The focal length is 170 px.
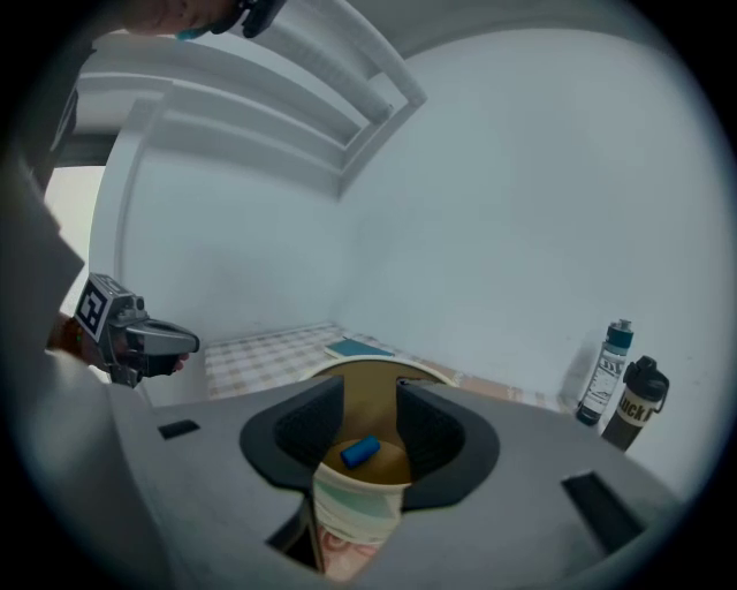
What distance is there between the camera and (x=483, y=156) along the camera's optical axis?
16.90 inches

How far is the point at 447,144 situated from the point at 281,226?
76.2cm

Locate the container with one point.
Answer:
(352, 512)

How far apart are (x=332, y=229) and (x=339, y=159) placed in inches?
17.06

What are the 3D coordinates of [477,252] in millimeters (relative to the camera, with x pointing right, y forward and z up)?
(338, 483, 121)

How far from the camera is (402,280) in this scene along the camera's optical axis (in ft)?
2.170

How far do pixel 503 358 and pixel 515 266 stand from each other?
28.0 cm

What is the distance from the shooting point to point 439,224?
556 millimetres

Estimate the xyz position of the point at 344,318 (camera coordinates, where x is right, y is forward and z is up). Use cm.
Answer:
(-12.5, 88.7, -14.1)

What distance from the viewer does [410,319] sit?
0.645m

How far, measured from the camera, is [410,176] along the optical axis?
61.1cm

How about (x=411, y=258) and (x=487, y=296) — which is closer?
(x=487, y=296)

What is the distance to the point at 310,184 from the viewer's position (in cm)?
76.6

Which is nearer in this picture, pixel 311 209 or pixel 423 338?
pixel 423 338

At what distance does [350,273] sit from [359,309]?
0.600ft

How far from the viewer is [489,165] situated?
1.381 ft

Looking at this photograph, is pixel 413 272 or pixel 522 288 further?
pixel 413 272

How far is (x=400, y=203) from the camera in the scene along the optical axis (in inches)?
25.65
